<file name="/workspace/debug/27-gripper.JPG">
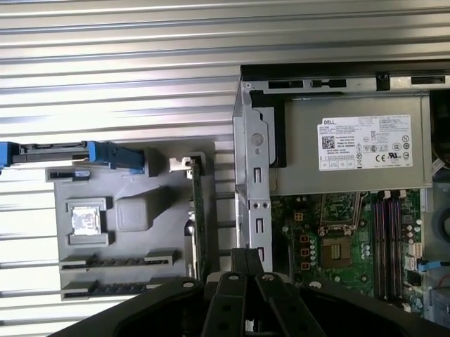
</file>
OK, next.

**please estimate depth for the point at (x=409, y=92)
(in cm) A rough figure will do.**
22 cm.

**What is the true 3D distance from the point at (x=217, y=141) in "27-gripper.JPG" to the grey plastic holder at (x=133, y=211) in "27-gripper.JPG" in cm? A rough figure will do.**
18 cm.

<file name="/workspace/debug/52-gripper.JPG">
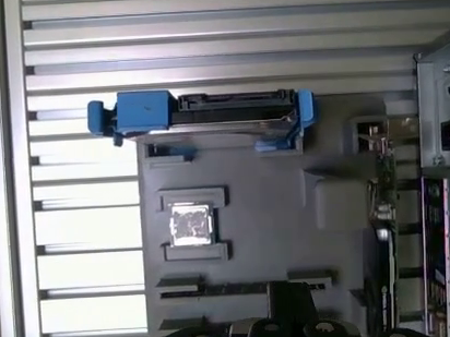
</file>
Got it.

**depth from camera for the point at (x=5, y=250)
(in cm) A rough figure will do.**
39 cm.

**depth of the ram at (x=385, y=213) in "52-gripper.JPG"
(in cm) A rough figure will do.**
30 cm.

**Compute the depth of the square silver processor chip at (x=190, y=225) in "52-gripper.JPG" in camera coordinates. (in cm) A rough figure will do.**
37 cm.

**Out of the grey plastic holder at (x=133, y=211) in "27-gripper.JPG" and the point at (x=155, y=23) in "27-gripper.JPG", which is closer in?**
The grey plastic holder at (x=133, y=211) in "27-gripper.JPG".

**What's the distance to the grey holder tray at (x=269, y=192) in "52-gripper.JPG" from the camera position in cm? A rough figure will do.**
37 cm.

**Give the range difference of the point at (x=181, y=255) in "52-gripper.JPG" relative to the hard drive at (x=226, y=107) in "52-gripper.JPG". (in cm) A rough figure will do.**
14 cm.

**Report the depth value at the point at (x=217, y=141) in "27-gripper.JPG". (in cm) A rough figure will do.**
38 cm.

